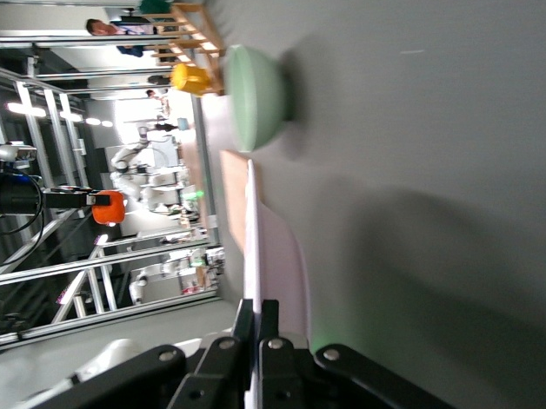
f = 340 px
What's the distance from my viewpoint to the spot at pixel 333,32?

295 mm

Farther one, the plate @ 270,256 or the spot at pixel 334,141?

the spot at pixel 334,141

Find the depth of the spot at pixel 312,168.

384 mm

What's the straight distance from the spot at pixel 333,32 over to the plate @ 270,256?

218 mm

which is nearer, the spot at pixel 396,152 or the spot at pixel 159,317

the spot at pixel 396,152

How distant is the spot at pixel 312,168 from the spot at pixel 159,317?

1207 mm

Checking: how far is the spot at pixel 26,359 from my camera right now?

1174 mm

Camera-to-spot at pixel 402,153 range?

231 mm

